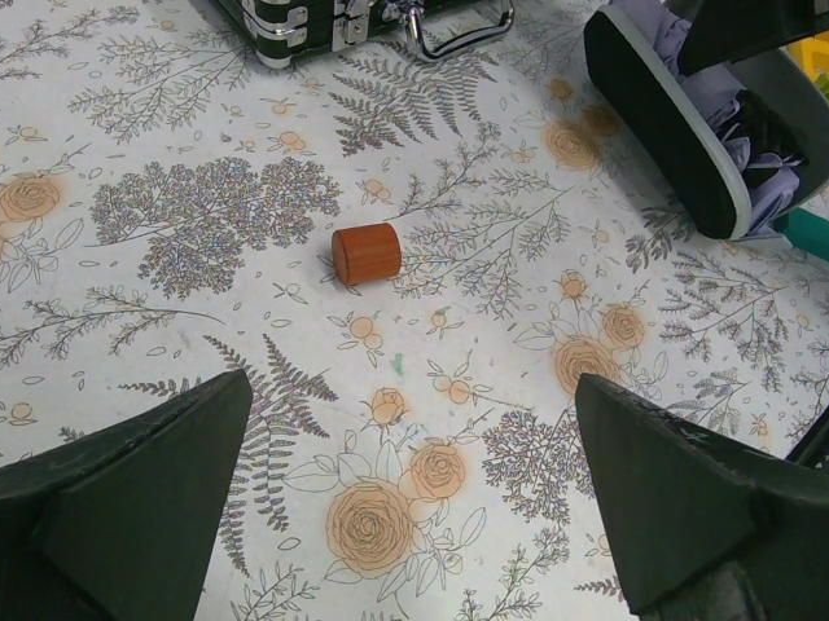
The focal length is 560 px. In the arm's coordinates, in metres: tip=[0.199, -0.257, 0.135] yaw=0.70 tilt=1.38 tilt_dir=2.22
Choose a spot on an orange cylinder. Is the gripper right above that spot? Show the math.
Orange cylinder: at (368, 254)
Spot straight below the gripper: (350, 484)
Error right in the image ≈ -0.001 m
Error up in the image ≈ 0.108 m
Image right, in the arm's axes = (cos(yaw), sin(yaw)) = (cos(0.70), sin(0.70)) = (0.765, 0.644)
Image up, in the arm's axes = (-sin(yaw), cos(yaw)) = (-0.644, 0.765)
Move = error right × image right + error up × image up = -0.001 × (0.765, 0.644) + 0.108 × (-0.644, 0.765) = (-0.070, 0.082) m
Goal = tip + move = (0.199, -0.257) + (-0.070, 0.082) = (0.129, -0.175) m
Distance to move = √((-0.070)² + 0.082²) = 0.108 m
Lined up (within 0.02 m)? 0.108 ≥ 0.02, so no
